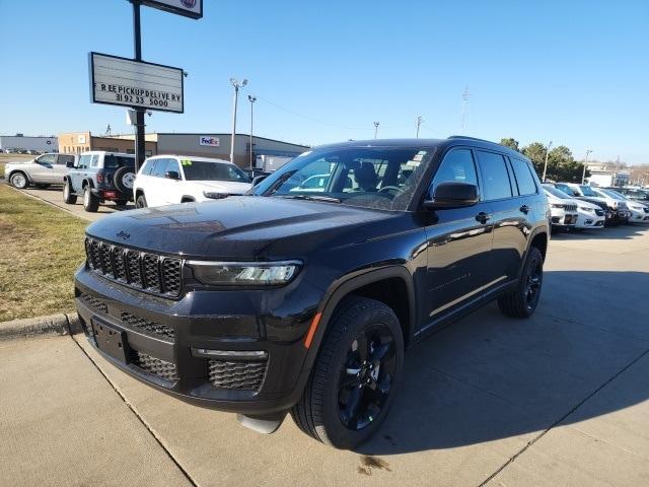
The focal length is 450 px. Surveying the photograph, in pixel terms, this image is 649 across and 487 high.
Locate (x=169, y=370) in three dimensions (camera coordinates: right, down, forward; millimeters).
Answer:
(-745, 613, 2146)

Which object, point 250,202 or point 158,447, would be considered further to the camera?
point 250,202

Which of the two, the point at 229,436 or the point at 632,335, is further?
the point at 632,335

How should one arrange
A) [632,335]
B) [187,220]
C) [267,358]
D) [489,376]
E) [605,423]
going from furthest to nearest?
[632,335]
[489,376]
[605,423]
[187,220]
[267,358]

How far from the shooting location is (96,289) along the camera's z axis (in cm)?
246

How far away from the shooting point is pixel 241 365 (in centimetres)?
204

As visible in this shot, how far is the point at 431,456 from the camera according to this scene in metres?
2.54

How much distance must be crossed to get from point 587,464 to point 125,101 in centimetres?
1234

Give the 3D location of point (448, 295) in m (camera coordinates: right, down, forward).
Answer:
(0.91, 0.38, 3.26)

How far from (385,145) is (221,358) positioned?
7.16 feet

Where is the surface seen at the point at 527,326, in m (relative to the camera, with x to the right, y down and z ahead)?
(2.20, 0.89, 4.82)

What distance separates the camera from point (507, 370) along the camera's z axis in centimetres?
368

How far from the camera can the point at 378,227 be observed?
2.58m

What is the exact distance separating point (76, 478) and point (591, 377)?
12.1 ft

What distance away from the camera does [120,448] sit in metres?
2.49

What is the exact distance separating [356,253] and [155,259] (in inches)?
39.7

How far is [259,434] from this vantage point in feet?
8.79

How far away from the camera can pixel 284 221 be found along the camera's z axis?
2473mm

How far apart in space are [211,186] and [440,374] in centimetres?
658

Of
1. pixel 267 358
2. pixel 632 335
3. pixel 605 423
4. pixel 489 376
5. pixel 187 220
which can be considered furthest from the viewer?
pixel 632 335

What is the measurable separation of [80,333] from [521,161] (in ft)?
15.6

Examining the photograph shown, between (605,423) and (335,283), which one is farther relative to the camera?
(605,423)

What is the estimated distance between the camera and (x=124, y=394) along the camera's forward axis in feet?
10.0
